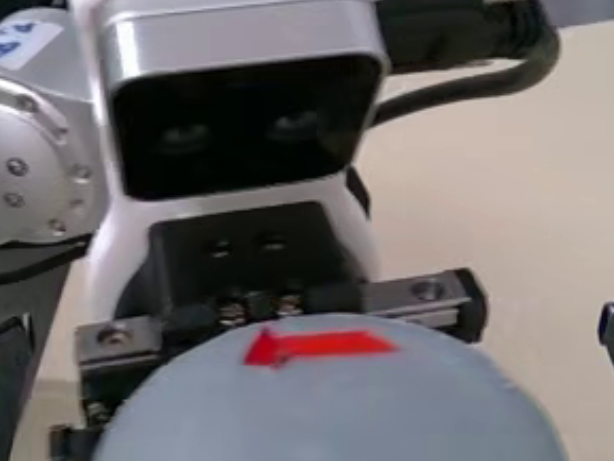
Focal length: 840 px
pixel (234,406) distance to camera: 3.3 inches
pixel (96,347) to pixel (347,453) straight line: 3.0 inches
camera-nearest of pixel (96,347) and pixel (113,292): pixel (96,347)
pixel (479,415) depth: 3.4 inches
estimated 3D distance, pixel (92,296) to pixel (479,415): 4.2 inches
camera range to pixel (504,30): 5.6 inches
